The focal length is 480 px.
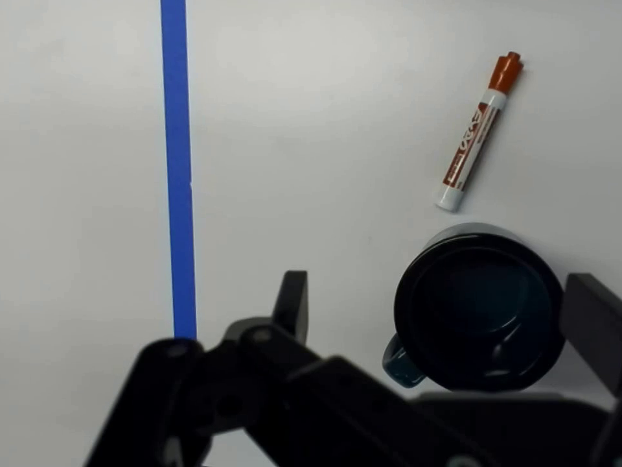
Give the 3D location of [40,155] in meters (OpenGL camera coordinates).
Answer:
(-0.261, 0.076, -0.480)

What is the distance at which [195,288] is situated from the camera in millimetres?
452

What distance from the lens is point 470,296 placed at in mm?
327

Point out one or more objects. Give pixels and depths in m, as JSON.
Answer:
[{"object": "marker", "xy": [473, 135], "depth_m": 0.347}, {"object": "cup", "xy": [481, 312], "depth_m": 0.326}]

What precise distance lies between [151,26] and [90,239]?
207 millimetres

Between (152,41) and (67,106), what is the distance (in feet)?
0.354

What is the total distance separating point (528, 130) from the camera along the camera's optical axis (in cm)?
34.6

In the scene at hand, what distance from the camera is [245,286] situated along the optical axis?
43.6cm

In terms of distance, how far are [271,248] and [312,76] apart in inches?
5.87

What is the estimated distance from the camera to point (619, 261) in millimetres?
340

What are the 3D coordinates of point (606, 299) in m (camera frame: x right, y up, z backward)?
(0.084, -0.019, -0.130)

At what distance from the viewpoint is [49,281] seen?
1.645ft

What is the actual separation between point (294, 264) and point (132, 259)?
16.3 centimetres

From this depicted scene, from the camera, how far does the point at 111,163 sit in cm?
45.8

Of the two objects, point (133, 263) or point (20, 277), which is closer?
point (133, 263)

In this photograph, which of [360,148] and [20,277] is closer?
[360,148]

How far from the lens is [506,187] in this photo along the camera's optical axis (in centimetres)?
35.6

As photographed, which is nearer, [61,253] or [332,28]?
[332,28]
